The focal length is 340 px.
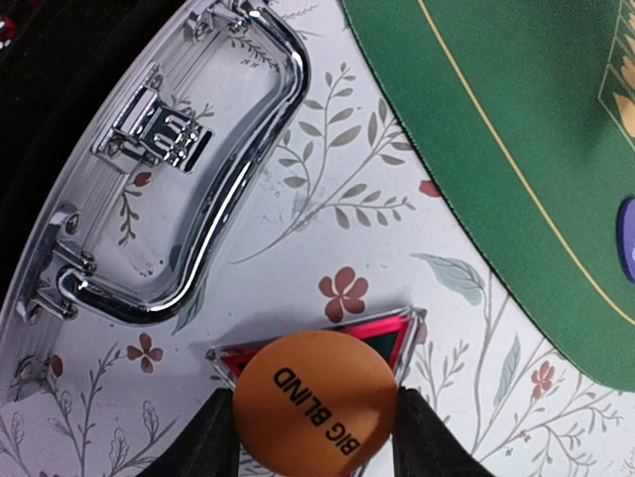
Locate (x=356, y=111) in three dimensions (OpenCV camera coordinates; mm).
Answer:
(15, -43, 114)

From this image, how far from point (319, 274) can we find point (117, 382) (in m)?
0.079

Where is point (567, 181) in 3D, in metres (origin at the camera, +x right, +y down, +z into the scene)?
(0.112, -0.023, 0.120)

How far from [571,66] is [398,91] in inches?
4.56

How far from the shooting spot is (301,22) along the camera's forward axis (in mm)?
117

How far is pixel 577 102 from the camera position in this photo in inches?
5.05

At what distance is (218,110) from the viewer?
109 millimetres

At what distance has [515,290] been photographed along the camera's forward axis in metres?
0.111

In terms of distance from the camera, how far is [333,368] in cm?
8.7

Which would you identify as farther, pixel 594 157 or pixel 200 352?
pixel 594 157

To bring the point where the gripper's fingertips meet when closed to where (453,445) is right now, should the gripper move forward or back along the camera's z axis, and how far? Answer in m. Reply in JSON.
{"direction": "back", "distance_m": 0.034}

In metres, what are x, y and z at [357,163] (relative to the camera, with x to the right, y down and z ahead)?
(0.014, -0.024, 0.112)

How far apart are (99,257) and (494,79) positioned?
0.556ft

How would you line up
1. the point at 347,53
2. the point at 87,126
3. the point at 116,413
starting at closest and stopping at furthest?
1. the point at 87,126
2. the point at 116,413
3. the point at 347,53

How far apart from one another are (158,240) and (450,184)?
0.101 m

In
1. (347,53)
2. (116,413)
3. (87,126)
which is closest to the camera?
(87,126)

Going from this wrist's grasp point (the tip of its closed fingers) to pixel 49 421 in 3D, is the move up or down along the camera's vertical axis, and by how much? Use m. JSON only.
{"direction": "down", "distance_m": 0.020}

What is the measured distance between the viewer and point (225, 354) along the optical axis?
99 mm

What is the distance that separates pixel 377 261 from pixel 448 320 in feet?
0.110

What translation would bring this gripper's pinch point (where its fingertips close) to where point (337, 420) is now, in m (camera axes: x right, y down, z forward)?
(0.006, -0.001, -0.011)

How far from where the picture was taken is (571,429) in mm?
110

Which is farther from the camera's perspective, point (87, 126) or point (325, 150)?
point (325, 150)

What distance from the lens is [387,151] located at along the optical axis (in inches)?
4.47

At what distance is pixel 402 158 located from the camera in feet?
0.374

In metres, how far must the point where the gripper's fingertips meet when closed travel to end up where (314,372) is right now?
0.016

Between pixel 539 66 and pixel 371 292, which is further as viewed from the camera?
pixel 539 66

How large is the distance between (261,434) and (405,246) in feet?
0.242
